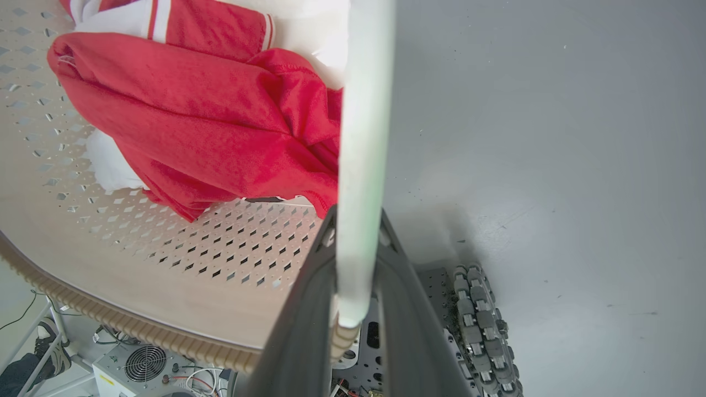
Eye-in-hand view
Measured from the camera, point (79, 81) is 19.4 centimeters away.
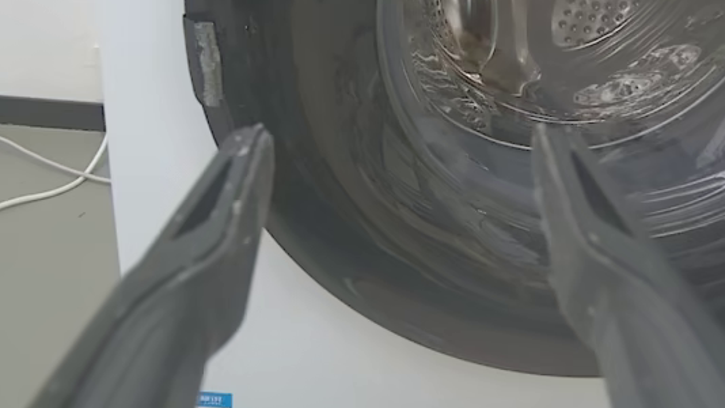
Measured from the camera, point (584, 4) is 41.5 centimeters away.
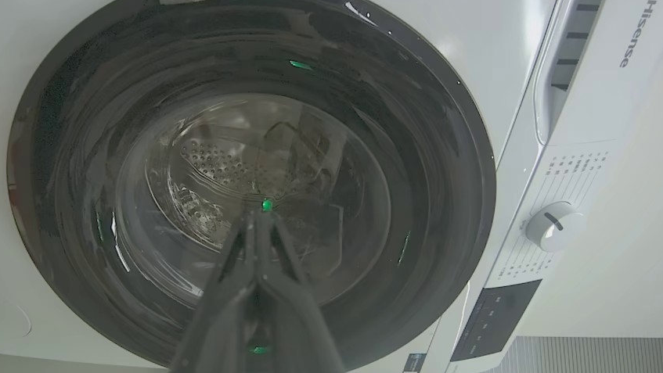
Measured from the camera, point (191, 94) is 33.6 centimeters away.
